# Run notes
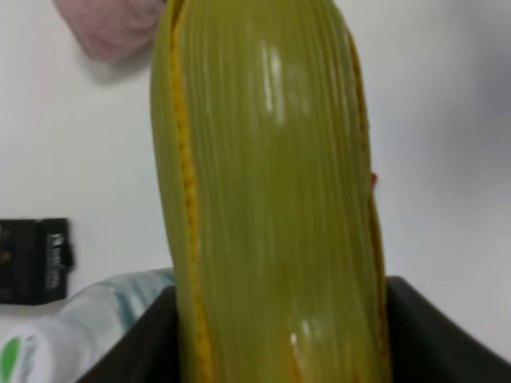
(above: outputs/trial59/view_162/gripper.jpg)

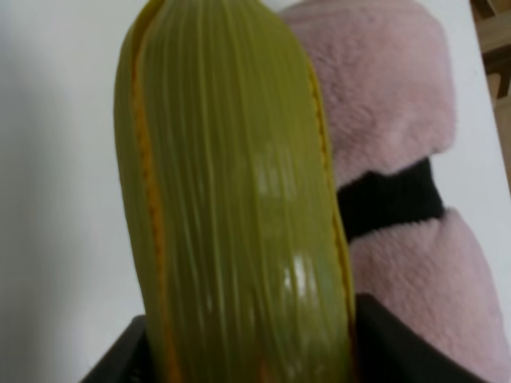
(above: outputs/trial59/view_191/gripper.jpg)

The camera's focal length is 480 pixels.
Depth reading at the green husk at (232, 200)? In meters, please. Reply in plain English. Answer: From the viewpoint of this photo, the green husk at (232, 200) is 0.081 meters away.
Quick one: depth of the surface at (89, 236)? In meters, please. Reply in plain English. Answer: The image puts the surface at (89, 236) at a depth of 0.167 meters.
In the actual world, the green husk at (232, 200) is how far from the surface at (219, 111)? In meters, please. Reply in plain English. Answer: The Euclidean distance from the green husk at (232, 200) to the surface at (219, 111) measures 0.015 meters.
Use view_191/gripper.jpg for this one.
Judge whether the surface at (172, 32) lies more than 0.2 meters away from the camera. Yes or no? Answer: no
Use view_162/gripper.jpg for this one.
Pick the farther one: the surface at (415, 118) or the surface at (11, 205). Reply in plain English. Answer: Of the surface at (415, 118) and the surface at (11, 205), the more distant from the viewpoint is the surface at (11, 205).
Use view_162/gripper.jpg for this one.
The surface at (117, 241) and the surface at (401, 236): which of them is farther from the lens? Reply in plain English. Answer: Measured from the camera, the farther of the surface at (117, 241) and the surface at (401, 236) is the surface at (117, 241).
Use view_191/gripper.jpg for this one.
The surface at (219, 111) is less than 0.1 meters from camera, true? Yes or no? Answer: yes
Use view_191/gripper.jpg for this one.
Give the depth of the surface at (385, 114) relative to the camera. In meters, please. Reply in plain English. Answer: From where the picture was taken, the surface at (385, 114) is about 0.193 meters away.
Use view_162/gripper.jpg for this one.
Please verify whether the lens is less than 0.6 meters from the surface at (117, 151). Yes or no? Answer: yes
